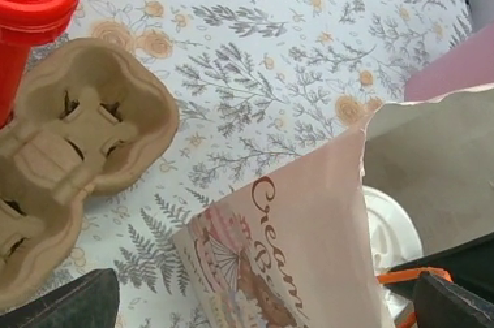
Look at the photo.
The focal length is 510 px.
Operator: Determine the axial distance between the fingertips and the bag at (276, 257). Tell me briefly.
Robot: Around 8.4 cm forward.
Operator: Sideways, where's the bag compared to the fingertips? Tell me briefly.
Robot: Close to 0.4 cm to the right.
